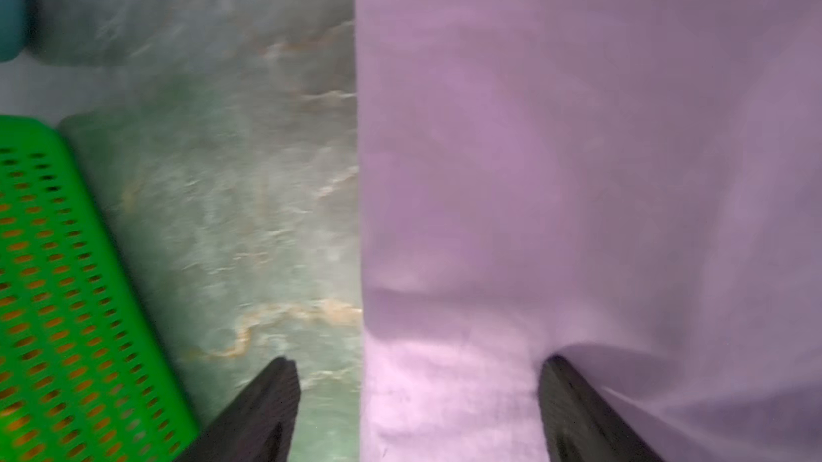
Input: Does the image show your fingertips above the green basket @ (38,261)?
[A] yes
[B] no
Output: B
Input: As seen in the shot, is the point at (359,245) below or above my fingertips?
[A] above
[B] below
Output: A
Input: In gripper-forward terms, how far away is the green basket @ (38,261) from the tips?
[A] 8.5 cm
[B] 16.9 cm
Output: A
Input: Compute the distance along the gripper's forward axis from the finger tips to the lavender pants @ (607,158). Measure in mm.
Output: 18 mm
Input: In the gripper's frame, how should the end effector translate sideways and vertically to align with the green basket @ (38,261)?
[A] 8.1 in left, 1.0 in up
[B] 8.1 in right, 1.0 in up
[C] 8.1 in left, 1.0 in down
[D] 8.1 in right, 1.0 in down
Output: C
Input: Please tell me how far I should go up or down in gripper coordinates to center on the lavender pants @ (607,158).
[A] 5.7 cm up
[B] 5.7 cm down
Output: A
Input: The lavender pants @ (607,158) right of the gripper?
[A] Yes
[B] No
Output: A
